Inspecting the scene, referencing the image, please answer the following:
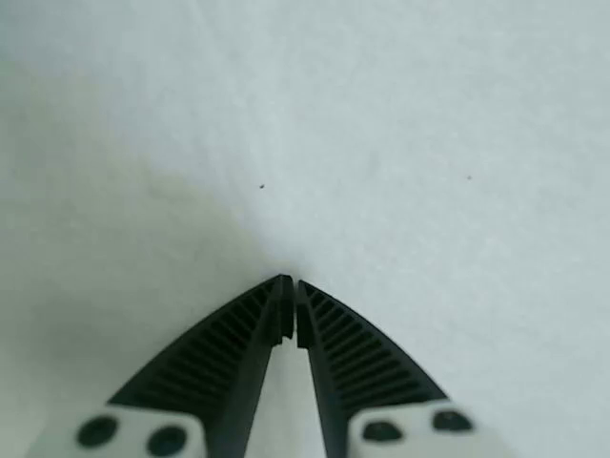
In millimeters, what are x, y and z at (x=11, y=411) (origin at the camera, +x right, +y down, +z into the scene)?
(-87, 53, 123)

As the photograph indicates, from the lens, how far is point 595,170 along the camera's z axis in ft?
0.404

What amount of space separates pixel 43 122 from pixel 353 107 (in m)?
0.078

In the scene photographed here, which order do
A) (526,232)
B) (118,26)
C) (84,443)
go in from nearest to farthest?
(84,443), (118,26), (526,232)

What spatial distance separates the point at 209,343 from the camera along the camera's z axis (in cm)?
9.7

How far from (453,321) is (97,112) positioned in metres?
0.113

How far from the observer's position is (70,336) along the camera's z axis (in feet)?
0.392

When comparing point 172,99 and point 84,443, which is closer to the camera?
point 84,443

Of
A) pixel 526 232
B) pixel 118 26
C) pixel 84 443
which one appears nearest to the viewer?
pixel 84 443

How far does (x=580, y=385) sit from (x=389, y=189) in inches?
3.59

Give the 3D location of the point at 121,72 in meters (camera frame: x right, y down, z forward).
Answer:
(-0.047, -0.039, 0.106)

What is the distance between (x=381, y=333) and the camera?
101mm

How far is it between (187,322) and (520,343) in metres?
0.101

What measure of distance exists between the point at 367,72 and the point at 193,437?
0.092 meters

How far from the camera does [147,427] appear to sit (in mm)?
74

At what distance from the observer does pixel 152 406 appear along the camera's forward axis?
0.265ft

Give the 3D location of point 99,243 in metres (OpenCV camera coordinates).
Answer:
(-0.057, 0.004, 0.115)

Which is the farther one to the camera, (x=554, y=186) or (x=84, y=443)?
(x=554, y=186)

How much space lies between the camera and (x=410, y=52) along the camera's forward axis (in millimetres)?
112

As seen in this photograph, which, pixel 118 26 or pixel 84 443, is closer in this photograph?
pixel 84 443

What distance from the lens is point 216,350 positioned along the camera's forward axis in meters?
0.095

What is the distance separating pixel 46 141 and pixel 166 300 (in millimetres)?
50

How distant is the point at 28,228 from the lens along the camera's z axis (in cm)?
11.2
